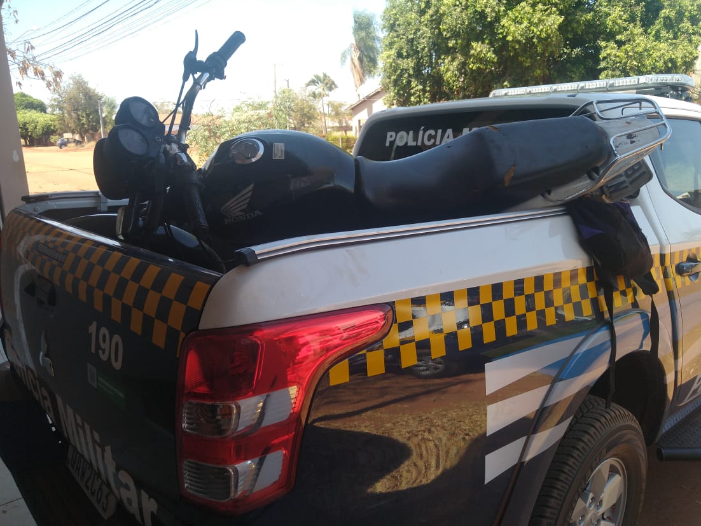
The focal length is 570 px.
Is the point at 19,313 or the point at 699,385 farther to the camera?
the point at 699,385

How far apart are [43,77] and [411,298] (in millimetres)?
16272

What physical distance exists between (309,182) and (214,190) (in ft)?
1.02

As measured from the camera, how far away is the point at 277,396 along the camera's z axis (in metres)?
1.20

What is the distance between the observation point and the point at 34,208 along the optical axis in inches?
100

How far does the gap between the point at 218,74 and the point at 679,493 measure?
3032 mm

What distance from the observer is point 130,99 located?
1.82 meters

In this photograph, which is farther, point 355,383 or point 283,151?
point 283,151

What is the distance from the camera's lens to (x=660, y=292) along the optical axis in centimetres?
224

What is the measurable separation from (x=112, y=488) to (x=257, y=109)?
18481 mm

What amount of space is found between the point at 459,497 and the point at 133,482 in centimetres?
84

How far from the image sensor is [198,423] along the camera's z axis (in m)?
1.23

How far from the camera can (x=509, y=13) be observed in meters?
15.2

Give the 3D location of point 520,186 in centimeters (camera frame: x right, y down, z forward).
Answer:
(56, -25, 190)

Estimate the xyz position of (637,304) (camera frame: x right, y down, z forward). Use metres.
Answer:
(1.04, 0.15, 2.08)

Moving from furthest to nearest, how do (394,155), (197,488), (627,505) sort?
(394,155)
(627,505)
(197,488)

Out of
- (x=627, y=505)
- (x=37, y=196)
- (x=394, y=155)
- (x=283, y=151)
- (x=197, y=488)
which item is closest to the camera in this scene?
(x=197, y=488)

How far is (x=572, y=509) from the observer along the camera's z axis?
1.84 metres

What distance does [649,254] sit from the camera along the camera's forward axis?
201 centimetres

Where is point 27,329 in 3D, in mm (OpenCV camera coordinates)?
(-1190, 243, 2102)

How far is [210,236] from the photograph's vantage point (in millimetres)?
1842

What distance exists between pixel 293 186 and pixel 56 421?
1140 millimetres
